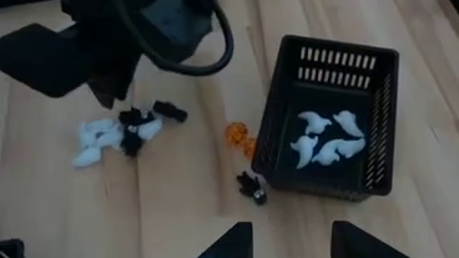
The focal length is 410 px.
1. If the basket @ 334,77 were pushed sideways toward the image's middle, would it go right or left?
Left.
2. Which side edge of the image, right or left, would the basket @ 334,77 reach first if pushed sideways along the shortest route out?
Right.
